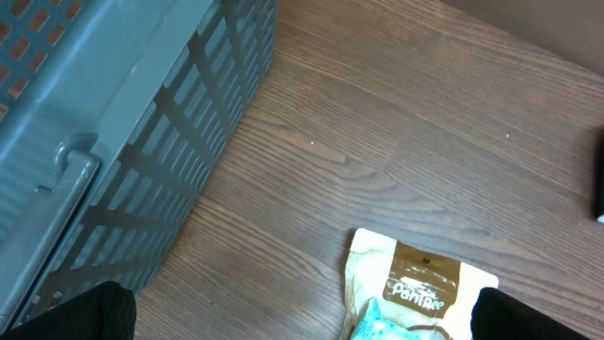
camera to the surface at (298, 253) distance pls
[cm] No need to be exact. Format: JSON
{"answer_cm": 40}
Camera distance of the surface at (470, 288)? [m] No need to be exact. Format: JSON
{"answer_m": 0.35}
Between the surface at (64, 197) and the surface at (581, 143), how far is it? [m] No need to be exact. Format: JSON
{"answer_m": 0.53}
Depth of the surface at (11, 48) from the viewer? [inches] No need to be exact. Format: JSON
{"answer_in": 14}
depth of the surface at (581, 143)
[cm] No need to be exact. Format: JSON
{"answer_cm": 43}
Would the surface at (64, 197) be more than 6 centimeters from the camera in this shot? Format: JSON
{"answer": true}
